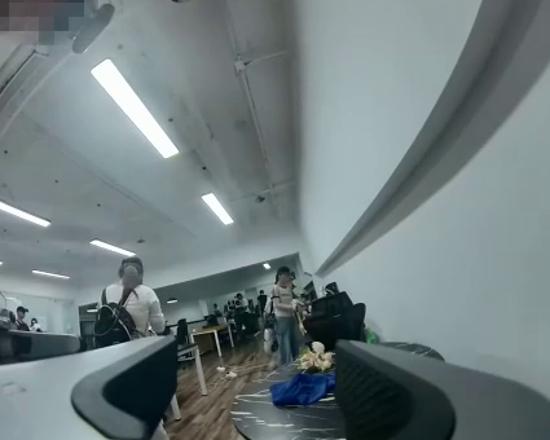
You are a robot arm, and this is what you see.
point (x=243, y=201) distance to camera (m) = 3.84
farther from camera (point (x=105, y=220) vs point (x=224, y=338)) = point (x=224, y=338)
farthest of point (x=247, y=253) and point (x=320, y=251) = point (x=247, y=253)
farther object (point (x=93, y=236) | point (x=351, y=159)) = point (x=93, y=236)
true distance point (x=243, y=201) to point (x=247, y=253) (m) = 1.38
